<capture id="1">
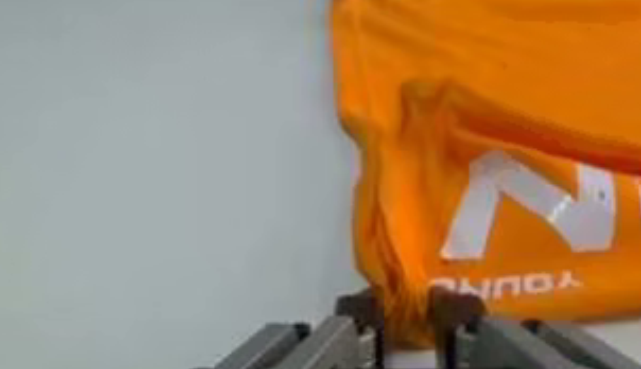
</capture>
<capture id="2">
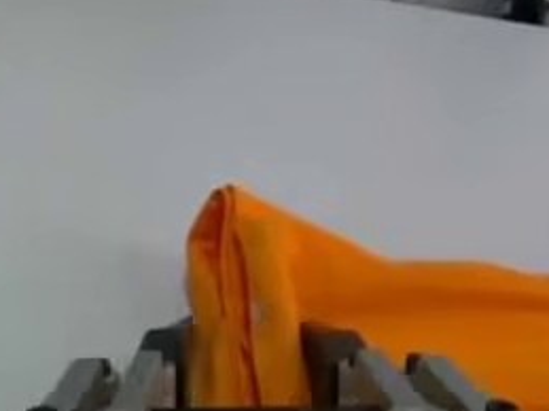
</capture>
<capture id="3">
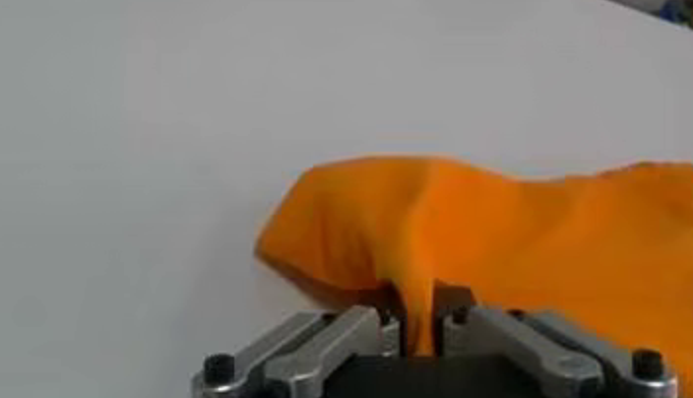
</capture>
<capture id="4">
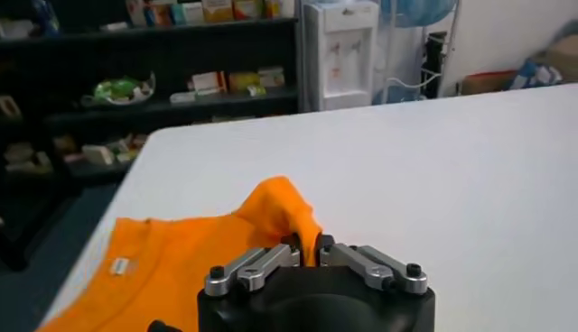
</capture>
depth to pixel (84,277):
0.316 m.
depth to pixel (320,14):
1.345 m.
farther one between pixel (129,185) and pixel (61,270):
Pixel (61,270).
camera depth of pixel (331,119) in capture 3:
0.328 m.
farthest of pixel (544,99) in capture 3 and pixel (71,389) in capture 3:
Pixel (544,99) in capture 3.
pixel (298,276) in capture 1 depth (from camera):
0.252 m.
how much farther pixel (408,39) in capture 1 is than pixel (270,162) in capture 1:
0.088 m.
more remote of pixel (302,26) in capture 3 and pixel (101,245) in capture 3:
Pixel (302,26) in capture 3.
